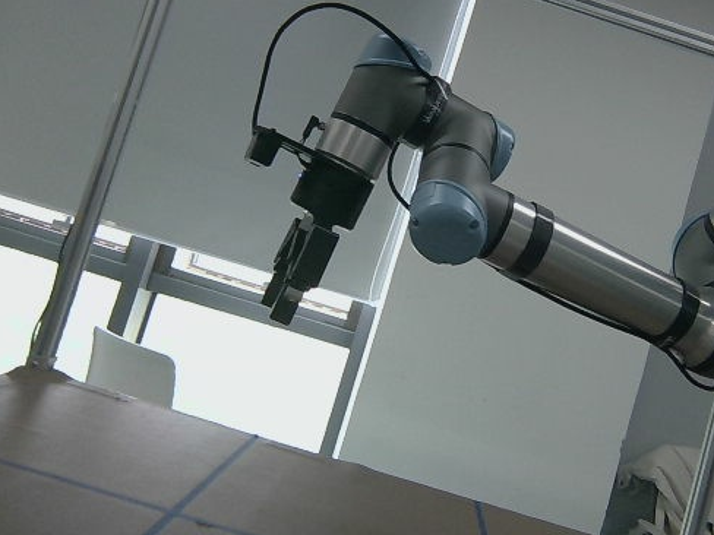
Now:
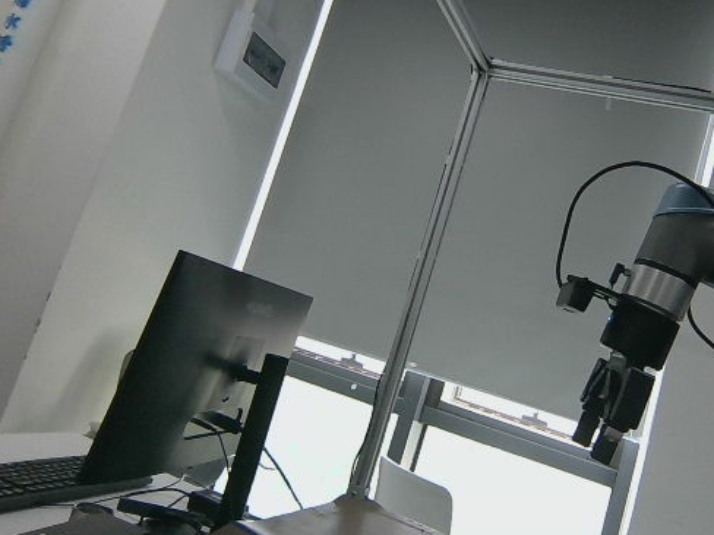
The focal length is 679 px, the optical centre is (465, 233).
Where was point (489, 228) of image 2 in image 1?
[229, 83]
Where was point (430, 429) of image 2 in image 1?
[161, 297]
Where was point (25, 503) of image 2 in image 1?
out of view
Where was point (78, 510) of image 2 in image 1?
out of view
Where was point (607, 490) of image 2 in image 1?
[346, 352]
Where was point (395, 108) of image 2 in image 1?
out of view
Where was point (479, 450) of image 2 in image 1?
[215, 318]
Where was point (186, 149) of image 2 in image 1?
out of view
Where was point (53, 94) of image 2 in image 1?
out of view
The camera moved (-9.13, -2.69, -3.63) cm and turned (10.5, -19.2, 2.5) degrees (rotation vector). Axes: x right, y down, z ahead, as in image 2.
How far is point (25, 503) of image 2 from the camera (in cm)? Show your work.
Same point in image 1: out of view, so can't triangulate
Depth ≈ 103.8 cm
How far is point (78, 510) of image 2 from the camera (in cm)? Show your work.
Same point in image 1: out of view, so can't triangulate
Depth ≈ 98.7 cm
